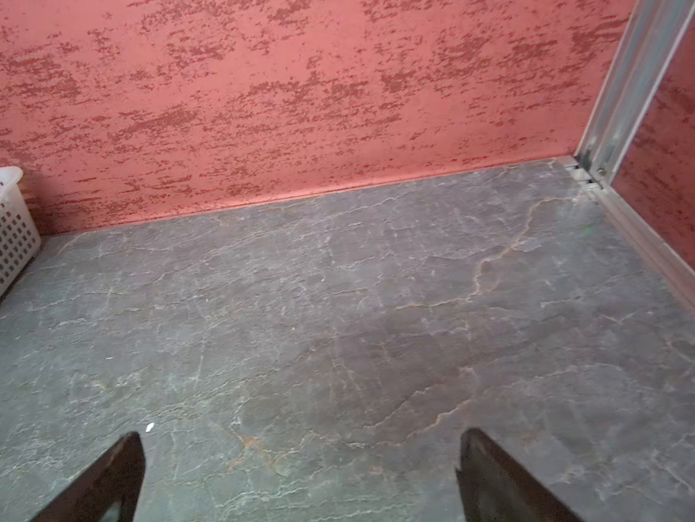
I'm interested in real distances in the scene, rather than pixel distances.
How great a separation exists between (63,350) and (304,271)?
281 mm

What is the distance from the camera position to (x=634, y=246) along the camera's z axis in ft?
1.190

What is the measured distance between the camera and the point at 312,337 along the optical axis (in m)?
0.323

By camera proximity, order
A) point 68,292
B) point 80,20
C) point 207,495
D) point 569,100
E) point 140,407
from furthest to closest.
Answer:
1. point 569,100
2. point 68,292
3. point 80,20
4. point 140,407
5. point 207,495

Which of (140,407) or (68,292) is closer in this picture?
(140,407)

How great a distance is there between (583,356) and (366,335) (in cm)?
16.7

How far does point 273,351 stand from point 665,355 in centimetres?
30.6

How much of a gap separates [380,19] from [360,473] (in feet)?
1.283

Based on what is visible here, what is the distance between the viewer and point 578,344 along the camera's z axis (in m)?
0.303

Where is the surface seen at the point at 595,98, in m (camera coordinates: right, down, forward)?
(0.287, -0.179, 0.451)

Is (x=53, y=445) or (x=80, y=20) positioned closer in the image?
(x=53, y=445)

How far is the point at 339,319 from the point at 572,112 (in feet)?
1.237

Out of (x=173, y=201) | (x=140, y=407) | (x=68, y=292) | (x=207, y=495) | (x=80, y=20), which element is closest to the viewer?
(x=207, y=495)

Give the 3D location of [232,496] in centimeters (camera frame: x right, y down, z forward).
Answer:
(-8.6, 16.2, 24.0)

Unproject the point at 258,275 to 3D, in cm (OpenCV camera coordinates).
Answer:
(-10.4, 1.5, 38.1)

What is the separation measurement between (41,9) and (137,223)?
0.269m

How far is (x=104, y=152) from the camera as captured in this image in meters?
0.419

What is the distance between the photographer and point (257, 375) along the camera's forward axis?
0.989 ft

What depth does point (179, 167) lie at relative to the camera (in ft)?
1.462

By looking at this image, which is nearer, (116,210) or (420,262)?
(420,262)

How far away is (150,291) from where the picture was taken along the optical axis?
1.244ft

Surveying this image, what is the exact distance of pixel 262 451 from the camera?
25.9 centimetres

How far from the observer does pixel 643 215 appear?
45.2cm
